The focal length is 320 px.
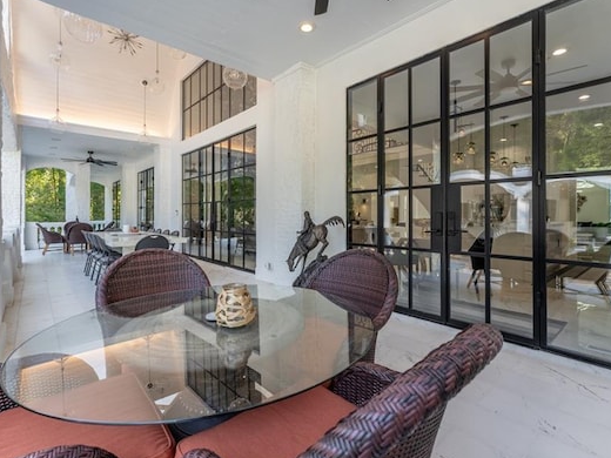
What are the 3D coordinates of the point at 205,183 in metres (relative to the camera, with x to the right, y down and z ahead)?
(-2.45, -1.11, 7.63)

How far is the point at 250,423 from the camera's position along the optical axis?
1.03 m

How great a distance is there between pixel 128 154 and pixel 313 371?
38.1ft

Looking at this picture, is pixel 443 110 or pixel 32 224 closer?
pixel 443 110

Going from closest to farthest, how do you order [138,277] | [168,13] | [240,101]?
1. [138,277]
2. [168,13]
3. [240,101]

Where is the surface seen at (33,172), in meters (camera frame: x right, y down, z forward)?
(-11.70, -2.46, 13.25)

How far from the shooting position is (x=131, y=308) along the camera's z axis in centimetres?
176

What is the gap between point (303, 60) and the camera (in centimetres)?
448

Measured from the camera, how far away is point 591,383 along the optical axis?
2.26 metres

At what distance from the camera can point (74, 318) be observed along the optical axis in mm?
1627

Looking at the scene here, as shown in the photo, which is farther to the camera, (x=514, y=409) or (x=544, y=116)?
(x=544, y=116)

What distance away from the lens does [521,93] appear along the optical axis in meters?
2.79

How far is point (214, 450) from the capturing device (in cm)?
91

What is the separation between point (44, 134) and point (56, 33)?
8.42ft

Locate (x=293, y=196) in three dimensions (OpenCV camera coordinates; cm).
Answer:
(-19, -48, 470)

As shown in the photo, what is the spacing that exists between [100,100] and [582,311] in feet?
32.5

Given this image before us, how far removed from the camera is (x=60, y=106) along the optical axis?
740cm

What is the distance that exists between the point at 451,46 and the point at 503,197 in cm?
162

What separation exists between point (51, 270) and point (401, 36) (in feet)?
24.9

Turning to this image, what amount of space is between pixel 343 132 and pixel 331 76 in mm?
862

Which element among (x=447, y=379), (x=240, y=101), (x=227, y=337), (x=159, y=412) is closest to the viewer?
(x=447, y=379)

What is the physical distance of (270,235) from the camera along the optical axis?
217 inches
